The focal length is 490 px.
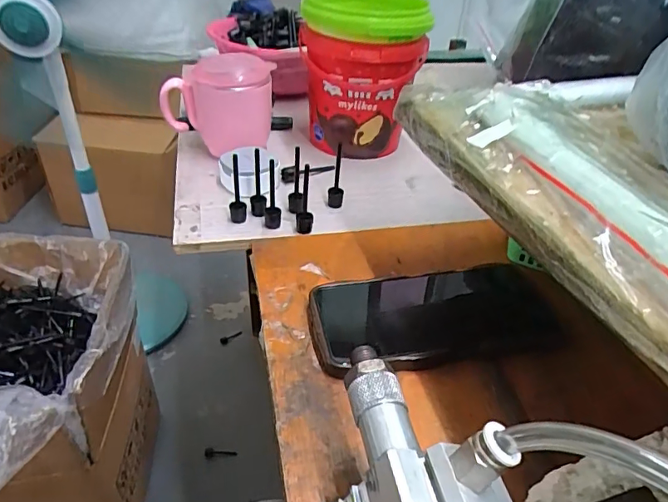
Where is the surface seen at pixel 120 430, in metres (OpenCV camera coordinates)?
(-0.339, 0.286, 0.786)

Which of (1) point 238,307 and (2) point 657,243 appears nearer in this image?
(2) point 657,243

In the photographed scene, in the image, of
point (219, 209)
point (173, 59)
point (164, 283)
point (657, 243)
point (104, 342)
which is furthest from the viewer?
point (164, 283)

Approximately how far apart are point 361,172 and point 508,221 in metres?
0.309

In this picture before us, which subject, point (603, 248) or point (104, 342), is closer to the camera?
point (603, 248)

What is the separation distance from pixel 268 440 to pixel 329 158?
2.519ft

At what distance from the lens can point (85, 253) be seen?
0.826 metres

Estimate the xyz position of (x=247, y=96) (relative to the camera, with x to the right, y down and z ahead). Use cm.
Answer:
(-8.6, -15.2, 48.8)

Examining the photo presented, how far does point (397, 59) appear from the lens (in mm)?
480

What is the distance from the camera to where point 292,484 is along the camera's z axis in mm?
255

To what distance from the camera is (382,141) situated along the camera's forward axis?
1.767ft

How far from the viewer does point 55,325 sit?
0.812 meters

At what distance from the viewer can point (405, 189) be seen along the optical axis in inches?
20.01

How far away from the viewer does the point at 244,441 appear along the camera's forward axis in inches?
43.04

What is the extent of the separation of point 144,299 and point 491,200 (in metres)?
1.215

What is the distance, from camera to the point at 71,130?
97.0cm

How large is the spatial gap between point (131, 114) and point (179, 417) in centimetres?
95.8

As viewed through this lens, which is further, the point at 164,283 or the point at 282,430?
the point at 164,283

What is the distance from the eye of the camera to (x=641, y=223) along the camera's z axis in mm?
185

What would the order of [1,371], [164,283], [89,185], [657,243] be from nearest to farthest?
[657,243], [1,371], [89,185], [164,283]

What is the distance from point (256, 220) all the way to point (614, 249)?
31.5cm

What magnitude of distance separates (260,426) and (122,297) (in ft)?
1.733

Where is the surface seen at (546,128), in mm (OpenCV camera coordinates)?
(110, -63, 255)
